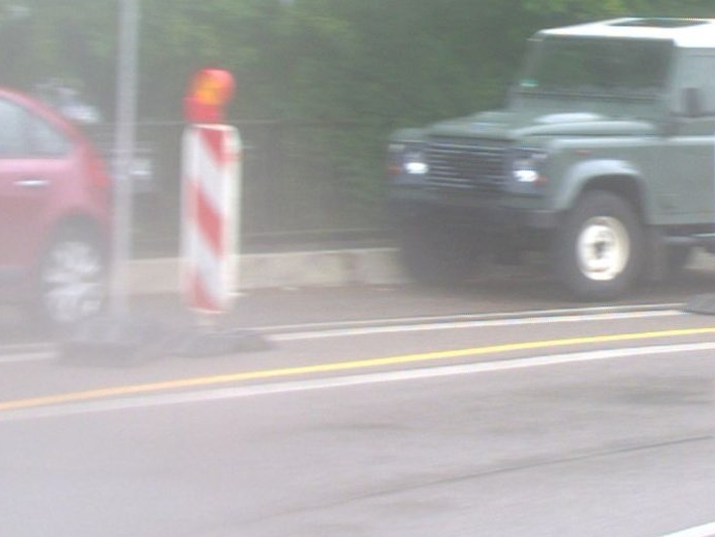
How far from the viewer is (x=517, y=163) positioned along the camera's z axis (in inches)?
972

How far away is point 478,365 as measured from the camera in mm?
19769

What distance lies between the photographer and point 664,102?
82.6ft

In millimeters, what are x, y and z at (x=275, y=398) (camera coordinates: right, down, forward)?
(-405, 636, 17538)

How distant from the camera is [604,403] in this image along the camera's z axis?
17445 mm

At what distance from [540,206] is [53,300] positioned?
18.0 feet

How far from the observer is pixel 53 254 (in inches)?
784

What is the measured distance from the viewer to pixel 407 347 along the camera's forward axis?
2075 cm

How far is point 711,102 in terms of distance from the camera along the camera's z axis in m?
25.1

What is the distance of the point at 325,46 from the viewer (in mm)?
29024

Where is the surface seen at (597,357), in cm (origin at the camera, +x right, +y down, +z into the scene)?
(137, 51, 2033)

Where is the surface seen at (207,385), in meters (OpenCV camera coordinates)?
(-0.77, 0.59, 18.16)

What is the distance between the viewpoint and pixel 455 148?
82.4ft
